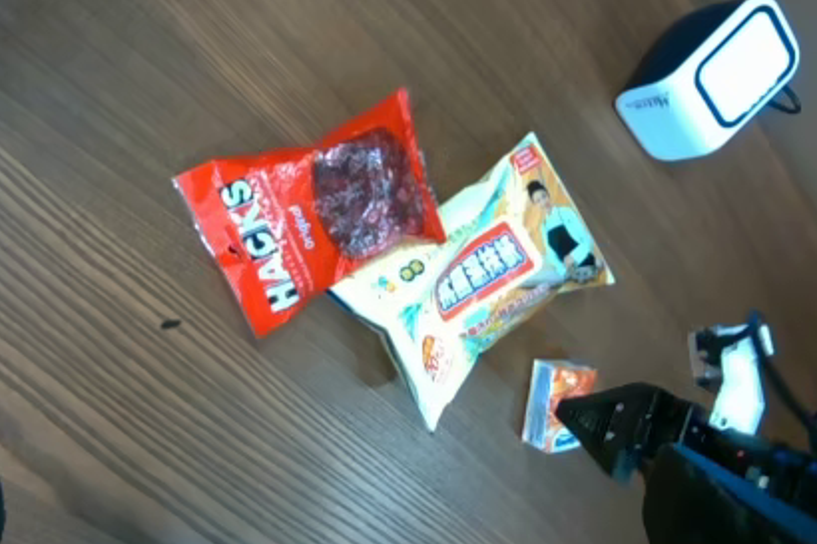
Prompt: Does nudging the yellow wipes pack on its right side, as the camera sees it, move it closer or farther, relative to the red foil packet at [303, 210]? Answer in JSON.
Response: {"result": "closer"}

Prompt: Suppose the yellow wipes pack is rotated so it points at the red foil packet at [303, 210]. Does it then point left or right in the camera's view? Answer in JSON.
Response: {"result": "left"}

